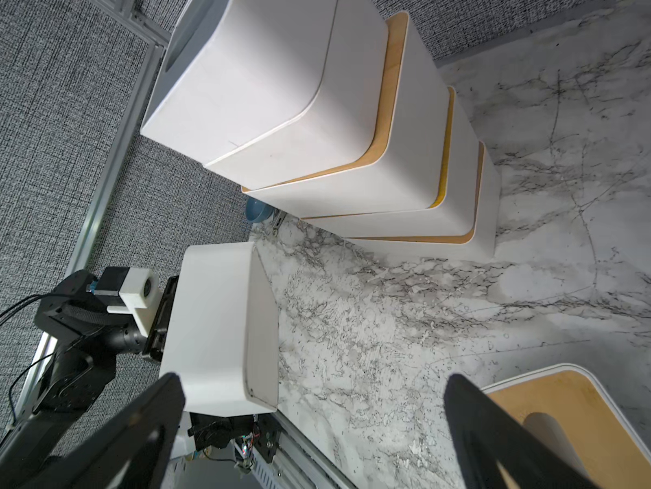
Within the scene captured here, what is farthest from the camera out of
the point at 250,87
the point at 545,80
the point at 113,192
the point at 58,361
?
the point at 113,192

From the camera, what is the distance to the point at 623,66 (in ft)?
1.127

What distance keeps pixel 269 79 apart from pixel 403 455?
18.49 inches

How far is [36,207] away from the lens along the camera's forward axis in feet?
1.907

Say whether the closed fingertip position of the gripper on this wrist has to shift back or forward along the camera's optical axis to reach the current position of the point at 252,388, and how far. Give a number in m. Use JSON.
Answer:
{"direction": "forward", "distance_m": 0.115}

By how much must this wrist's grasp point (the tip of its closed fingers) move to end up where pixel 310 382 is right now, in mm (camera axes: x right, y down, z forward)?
(-29, 209, 458)

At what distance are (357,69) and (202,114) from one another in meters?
0.113

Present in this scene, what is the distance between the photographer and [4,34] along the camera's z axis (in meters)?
0.525

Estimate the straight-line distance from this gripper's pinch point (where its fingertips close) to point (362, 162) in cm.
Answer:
15.7

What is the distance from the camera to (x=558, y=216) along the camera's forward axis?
0.350 meters

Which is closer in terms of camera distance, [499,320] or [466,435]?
[466,435]

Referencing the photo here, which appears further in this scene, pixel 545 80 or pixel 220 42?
pixel 545 80

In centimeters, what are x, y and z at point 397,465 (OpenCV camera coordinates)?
(10.3, 29.6, 40.5)

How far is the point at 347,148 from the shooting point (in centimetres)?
19.9

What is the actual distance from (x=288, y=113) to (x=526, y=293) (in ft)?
1.172

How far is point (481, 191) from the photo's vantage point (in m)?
0.336

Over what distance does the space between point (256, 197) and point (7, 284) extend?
66.0cm

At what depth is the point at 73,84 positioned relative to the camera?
60.0 centimetres

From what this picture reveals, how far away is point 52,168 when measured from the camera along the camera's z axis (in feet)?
1.940

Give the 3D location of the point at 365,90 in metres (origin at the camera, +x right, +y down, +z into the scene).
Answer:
(0.028, -0.104, 0.195)

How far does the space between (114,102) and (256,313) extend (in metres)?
0.742

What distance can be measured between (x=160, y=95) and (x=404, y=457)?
49.8 cm

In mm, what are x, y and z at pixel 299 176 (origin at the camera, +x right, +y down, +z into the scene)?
(-25, -60, 255)

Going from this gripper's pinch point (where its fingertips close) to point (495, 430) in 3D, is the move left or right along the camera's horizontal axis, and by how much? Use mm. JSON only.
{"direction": "right", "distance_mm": 47}

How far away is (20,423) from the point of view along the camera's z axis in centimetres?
33.5

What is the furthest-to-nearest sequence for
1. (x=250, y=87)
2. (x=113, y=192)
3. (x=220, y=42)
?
(x=113, y=192), (x=250, y=87), (x=220, y=42)

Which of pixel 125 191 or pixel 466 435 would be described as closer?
pixel 466 435
